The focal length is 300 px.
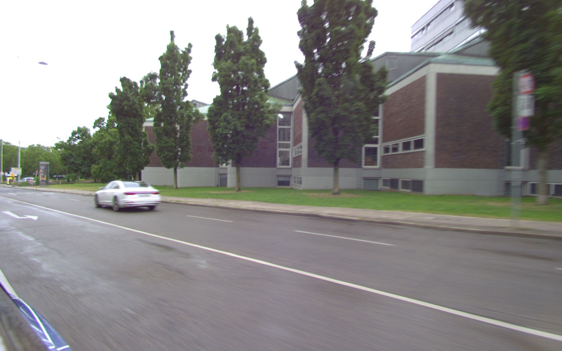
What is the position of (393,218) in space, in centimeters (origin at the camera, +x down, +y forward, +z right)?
(156, 1109, 414)

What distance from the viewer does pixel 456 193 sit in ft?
65.2

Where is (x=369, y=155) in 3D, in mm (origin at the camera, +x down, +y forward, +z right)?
(-2106, 32108, 9420)

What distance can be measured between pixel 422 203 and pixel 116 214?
14846 millimetres

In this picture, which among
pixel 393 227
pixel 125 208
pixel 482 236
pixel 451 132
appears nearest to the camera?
pixel 482 236

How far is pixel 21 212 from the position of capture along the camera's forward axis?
1411 cm

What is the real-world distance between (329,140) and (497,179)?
1163 centimetres

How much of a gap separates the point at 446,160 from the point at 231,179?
68.1ft

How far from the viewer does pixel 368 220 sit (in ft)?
35.9

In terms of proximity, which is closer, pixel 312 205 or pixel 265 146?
pixel 312 205

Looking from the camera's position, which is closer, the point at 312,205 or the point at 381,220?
the point at 381,220

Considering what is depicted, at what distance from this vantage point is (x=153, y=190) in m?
13.4

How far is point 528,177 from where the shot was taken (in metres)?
20.4

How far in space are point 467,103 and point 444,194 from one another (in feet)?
19.9

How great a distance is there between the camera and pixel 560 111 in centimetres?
1186

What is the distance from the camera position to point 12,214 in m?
13.5

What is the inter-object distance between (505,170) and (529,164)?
178 centimetres

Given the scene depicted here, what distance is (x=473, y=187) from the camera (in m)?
20.0

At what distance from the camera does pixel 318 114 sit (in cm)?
1923

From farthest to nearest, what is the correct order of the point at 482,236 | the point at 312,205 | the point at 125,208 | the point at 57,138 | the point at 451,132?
the point at 57,138
the point at 451,132
the point at 312,205
the point at 125,208
the point at 482,236

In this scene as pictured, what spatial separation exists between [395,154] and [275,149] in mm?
13170

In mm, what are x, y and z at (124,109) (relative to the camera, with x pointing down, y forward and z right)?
(-8095, 37097, -19681)
